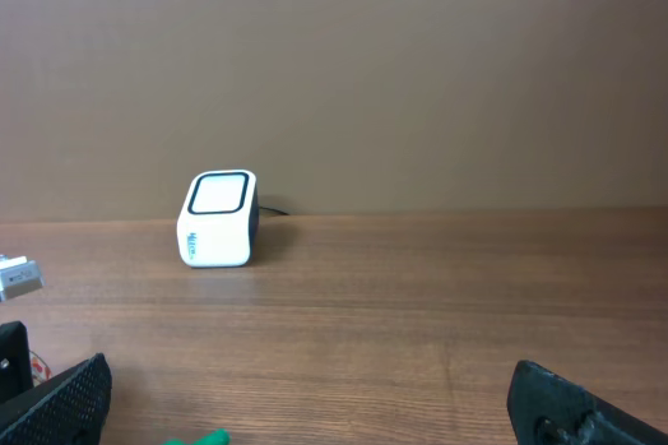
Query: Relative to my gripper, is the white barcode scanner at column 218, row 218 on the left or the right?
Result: Left
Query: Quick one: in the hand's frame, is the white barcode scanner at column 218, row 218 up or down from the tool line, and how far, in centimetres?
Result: 12.6 cm down
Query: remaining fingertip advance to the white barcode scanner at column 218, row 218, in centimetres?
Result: About 38.6 cm
